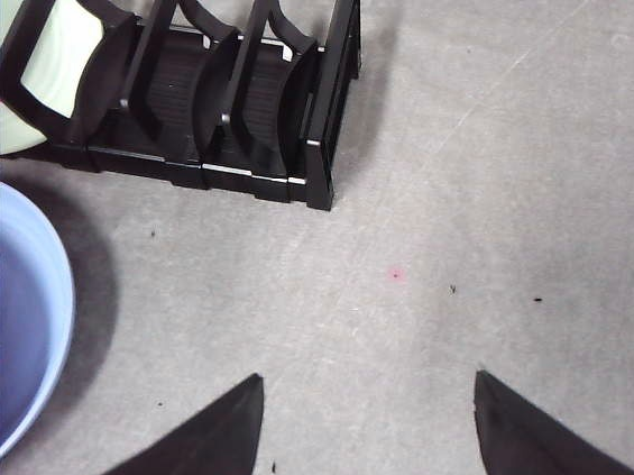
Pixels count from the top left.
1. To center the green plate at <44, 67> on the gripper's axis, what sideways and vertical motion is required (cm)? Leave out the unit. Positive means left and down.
(20.5, -7.4)
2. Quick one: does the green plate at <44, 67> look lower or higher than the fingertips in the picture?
higher
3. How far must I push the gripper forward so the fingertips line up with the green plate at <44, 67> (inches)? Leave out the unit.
9.5
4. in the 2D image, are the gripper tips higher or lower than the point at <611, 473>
higher
